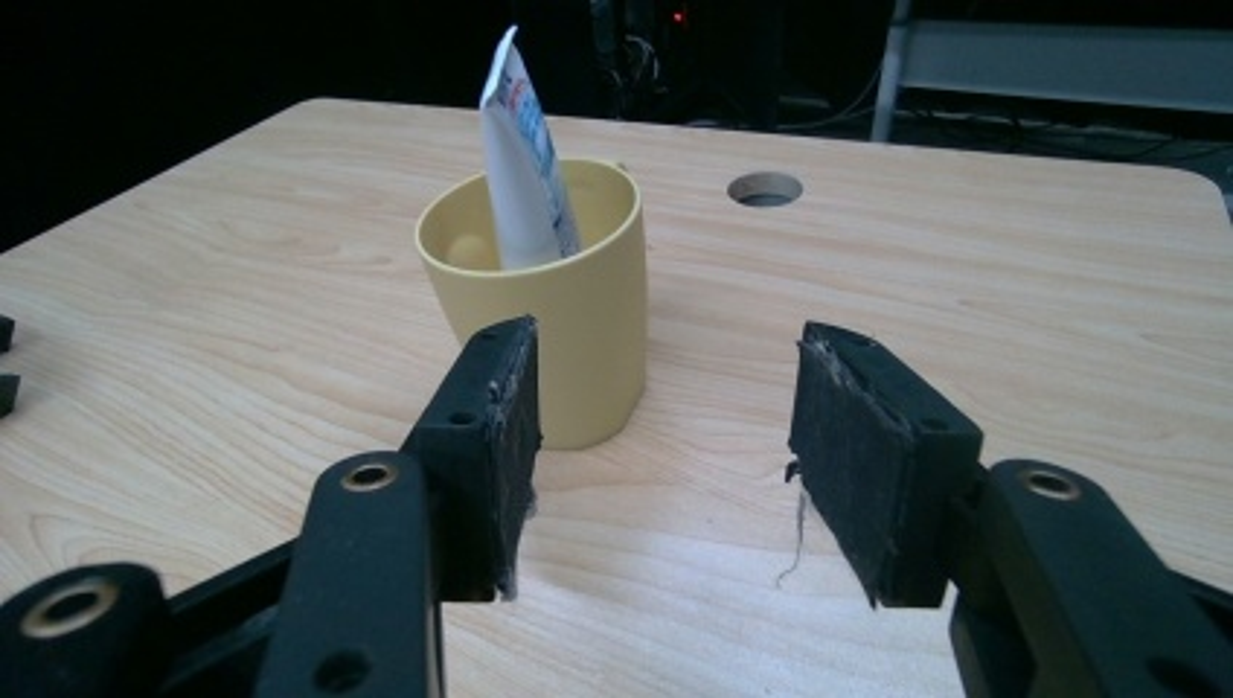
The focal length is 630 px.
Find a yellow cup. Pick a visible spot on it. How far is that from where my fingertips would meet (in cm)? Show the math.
Where the fingertips would meet: pixel (665, 385), depth ≈ 11.2 cm
Yellow cup: pixel (580, 295), depth ≈ 21.8 cm
Ahead = object depth - fingertip depth = 21.8 - 11.2 = 10.6 cm
Right of the fingertips ≈ -2.1 cm
Down from the fingertips ≈ -2.5 cm
Straight-line distance = sqrt(ahead^2 + right^2 + down^2) = sqrt(10.6^2 + (-2.1)^2 + (-2.5)^2) = 11.1 cm
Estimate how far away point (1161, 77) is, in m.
1.260
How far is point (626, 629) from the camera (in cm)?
21.7
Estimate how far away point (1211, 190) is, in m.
0.363
